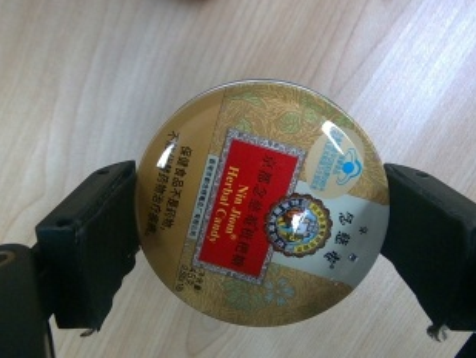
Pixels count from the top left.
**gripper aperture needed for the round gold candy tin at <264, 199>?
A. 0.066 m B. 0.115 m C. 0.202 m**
A. 0.066 m

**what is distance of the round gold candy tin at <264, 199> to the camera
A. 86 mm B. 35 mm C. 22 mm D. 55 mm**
A. 86 mm

